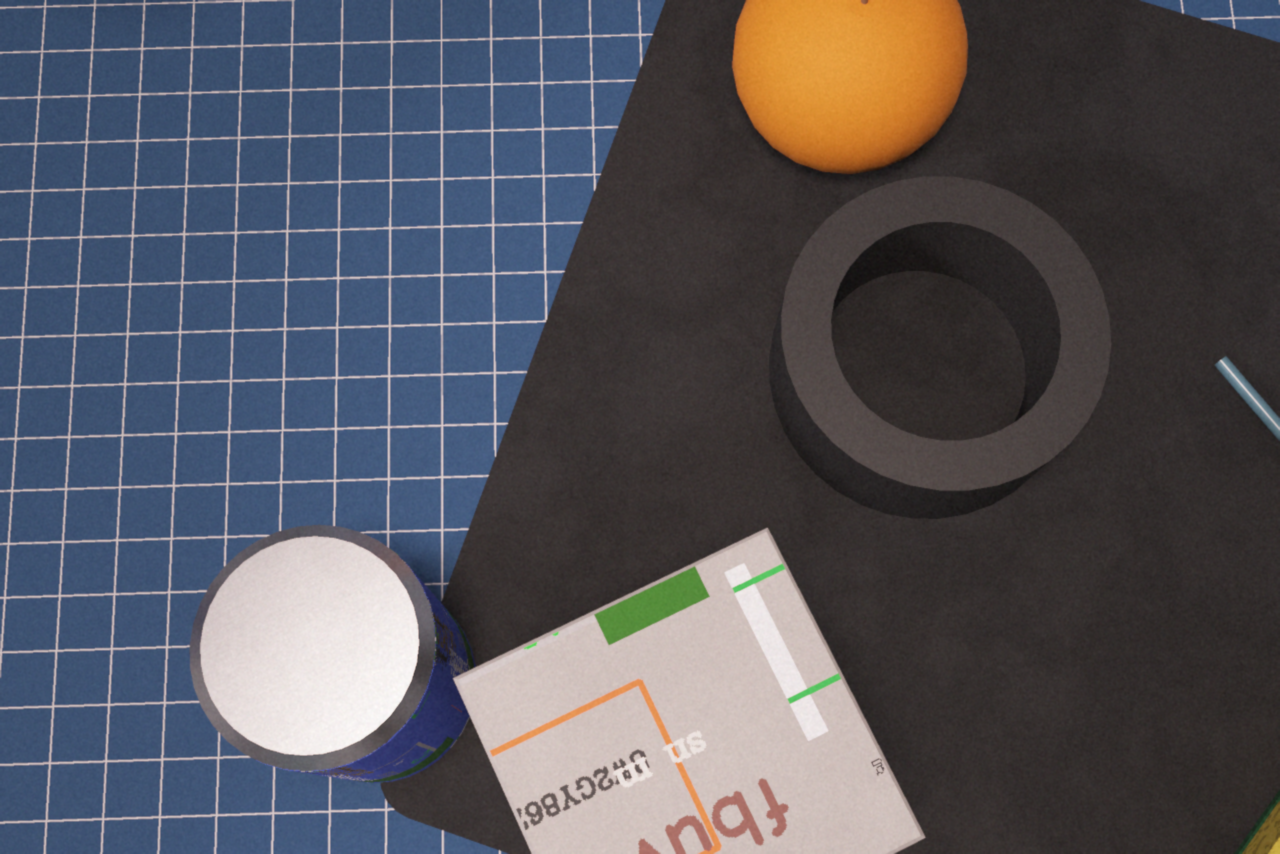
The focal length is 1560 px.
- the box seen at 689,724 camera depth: 13 inches
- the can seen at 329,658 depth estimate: 16 inches
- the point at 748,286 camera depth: 22 inches
